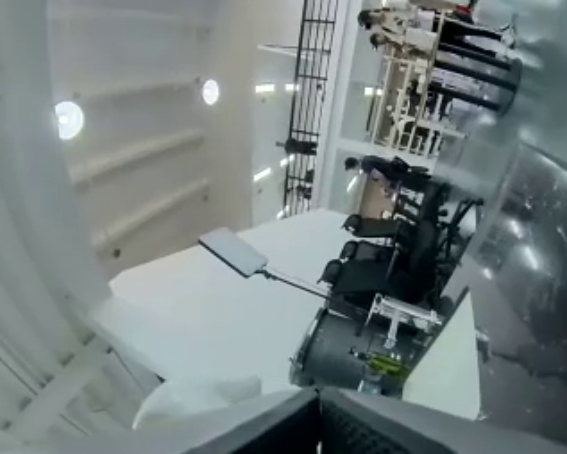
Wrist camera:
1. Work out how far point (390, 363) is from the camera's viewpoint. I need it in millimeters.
approximately 835mm
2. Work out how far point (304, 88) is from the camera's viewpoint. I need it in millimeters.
approximately 5922mm
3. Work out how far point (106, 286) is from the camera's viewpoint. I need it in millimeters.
approximately 1822mm
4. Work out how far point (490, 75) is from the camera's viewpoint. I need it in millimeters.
approximately 1808mm
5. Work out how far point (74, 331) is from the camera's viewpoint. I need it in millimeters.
approximately 1848mm
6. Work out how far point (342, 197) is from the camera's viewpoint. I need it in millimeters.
approximately 6036mm
